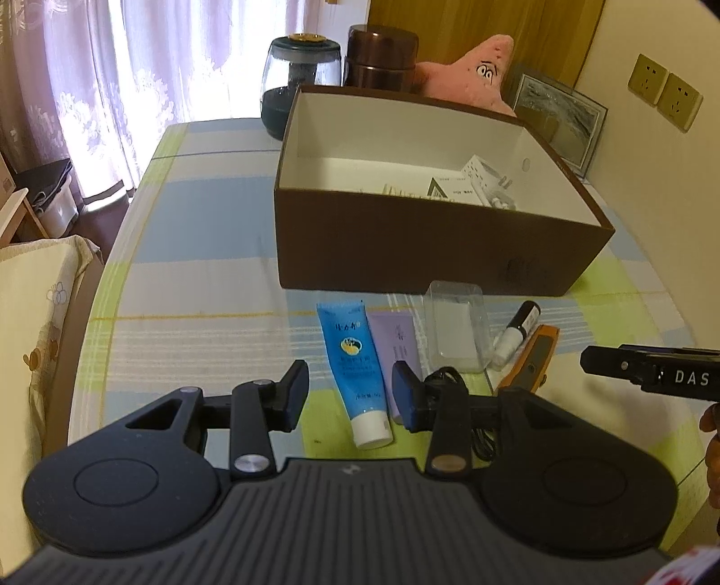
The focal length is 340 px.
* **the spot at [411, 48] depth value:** 39.6 cm
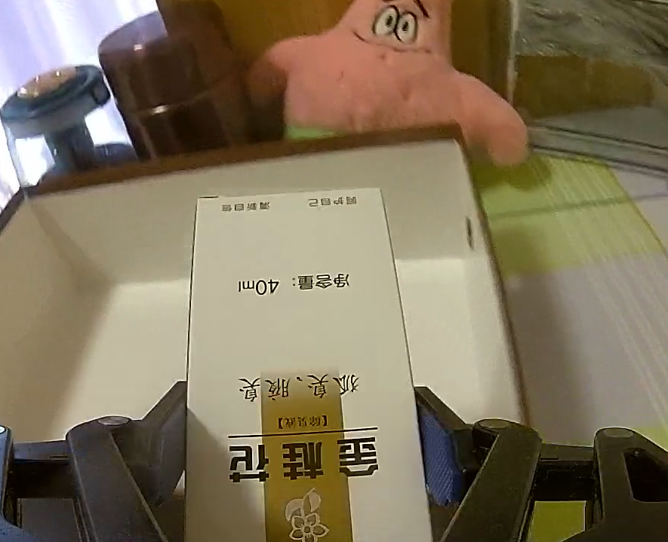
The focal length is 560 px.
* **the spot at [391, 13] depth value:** 42.7 cm
